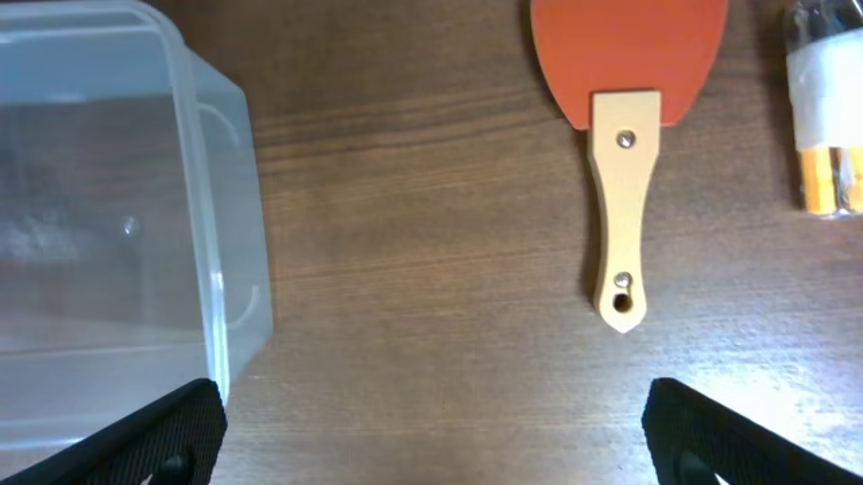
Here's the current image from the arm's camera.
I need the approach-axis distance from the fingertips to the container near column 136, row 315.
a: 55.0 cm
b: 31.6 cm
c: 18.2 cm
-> c
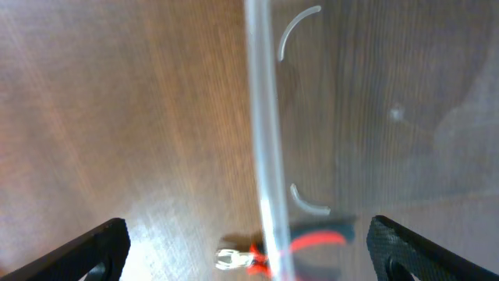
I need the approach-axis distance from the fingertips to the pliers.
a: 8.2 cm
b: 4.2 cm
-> a
